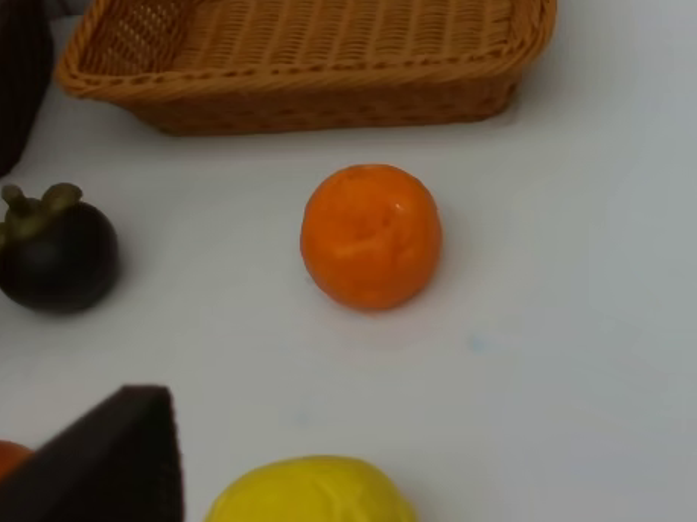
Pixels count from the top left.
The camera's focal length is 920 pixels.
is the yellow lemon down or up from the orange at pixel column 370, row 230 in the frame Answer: down
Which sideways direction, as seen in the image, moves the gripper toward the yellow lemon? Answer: left
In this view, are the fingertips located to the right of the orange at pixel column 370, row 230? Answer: Yep.
